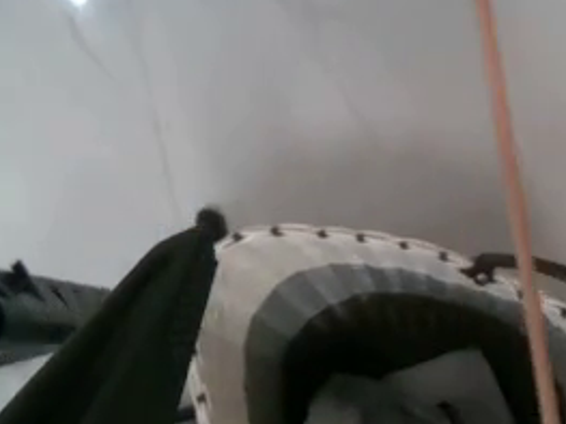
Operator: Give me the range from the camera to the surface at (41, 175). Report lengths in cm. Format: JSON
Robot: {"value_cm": 112.8}
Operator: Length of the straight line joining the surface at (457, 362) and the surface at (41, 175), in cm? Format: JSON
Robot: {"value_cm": 67.7}
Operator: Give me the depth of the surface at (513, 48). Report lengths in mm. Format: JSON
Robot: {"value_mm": 1091}
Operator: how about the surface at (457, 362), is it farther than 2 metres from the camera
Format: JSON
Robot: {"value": false}
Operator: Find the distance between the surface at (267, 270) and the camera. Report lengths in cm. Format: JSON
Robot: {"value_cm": 70.5}
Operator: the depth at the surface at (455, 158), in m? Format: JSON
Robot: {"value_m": 1.068}
